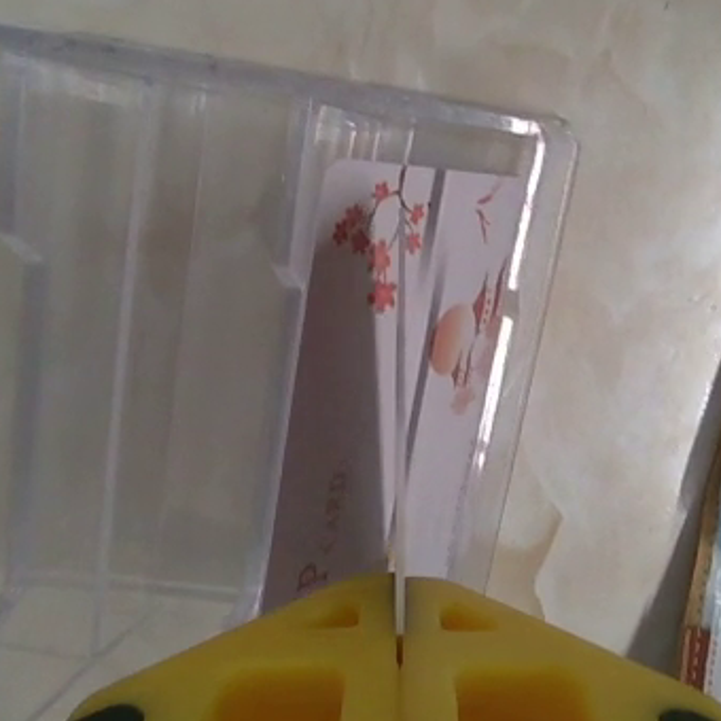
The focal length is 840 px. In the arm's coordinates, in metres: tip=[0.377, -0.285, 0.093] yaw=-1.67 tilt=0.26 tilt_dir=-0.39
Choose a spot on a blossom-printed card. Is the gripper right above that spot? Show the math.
Blossom-printed card: pixel (465, 331)
Where the gripper would land: (381, 476)
Gap right in the image ~ 0.015 m
Gap up in the image ~ 0.022 m
Image right, in the arm's axes = (cos(yaw), sin(yaw)) = (cos(-1.67), sin(-1.67)) = (-0.099, -0.995)
Image up, in the arm's axes = (-sin(yaw), cos(yaw)) = (0.995, -0.099)
Move = gap right * image right + gap up * image up = 0.015 * (-0.099, -0.995) + 0.022 * (0.995, -0.099) = (0.020, -0.017) m
Target = tip + move = (0.377, -0.285) + (0.020, -0.017) = (0.397, -0.302) m
Distance to move = sqrt(0.020**2 + (-0.017)**2) = 0.026 m
Lined up (within 0.02 m)? 0.026 >= 0.02, so no
